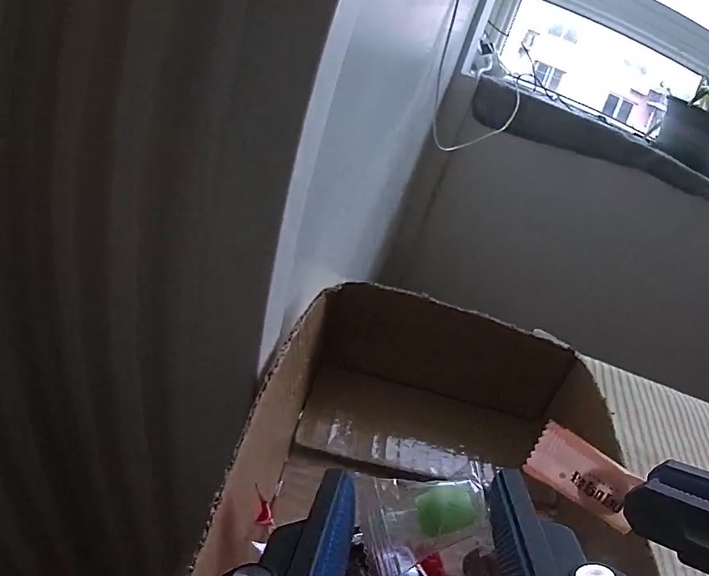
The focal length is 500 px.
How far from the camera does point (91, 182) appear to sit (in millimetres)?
194

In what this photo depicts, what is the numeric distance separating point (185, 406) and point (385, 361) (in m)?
0.13

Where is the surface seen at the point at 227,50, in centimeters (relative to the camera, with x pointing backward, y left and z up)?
(-15.4, 4.5, 8.2)

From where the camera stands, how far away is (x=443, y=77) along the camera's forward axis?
0.61 m

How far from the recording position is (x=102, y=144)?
7.26 inches

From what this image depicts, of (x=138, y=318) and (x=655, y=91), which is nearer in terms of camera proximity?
(x=138, y=318)

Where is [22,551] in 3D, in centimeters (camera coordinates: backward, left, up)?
(-24.7, 23.3, -16.3)

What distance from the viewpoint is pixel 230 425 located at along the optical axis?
229mm

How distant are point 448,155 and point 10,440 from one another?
70.9cm

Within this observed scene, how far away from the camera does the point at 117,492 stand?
300 mm

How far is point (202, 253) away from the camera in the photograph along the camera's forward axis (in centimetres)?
19.0

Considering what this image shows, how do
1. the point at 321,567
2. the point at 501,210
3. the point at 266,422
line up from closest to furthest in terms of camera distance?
the point at 321,567 < the point at 266,422 < the point at 501,210

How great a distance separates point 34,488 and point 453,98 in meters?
0.73

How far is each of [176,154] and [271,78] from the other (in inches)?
1.91

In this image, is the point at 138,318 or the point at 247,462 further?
the point at 138,318

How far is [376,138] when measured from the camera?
341mm

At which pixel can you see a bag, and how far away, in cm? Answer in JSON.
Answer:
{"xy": [433, 522], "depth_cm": 10.8}

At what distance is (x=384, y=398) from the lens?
30.0 cm

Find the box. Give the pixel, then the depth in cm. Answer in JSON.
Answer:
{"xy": [433, 335], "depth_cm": 30.2}
